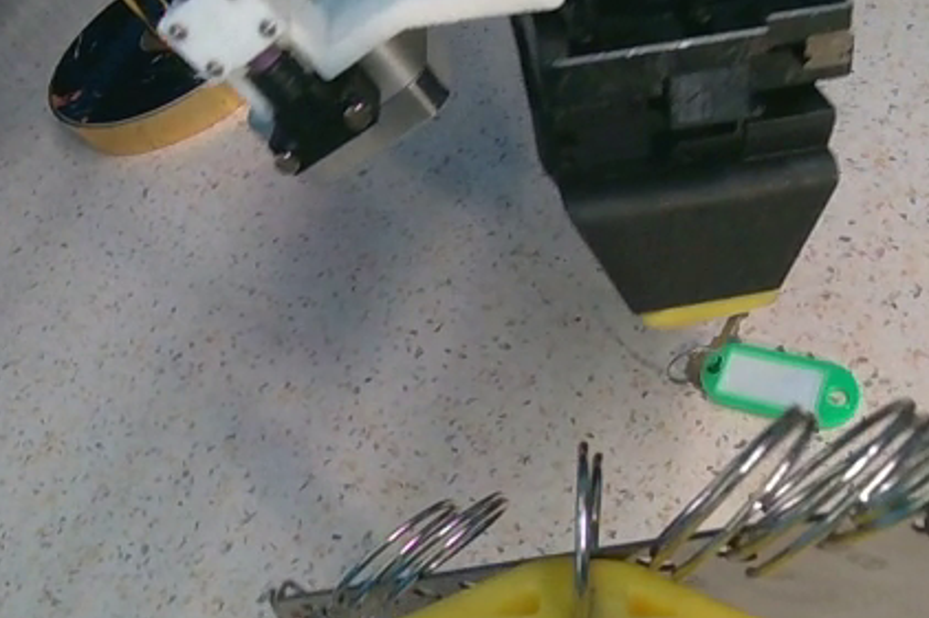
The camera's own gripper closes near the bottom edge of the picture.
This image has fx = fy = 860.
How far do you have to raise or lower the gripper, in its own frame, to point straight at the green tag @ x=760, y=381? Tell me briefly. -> The gripper should go 71 millimetres down.
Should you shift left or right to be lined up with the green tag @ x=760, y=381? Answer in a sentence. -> Compared with the jaws, the green tag @ x=760, y=381 is off to the right.
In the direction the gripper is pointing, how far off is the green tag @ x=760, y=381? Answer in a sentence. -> Only counting the approach direction, the green tag @ x=760, y=381 is forward of the fingertip plane by 159 millimetres.
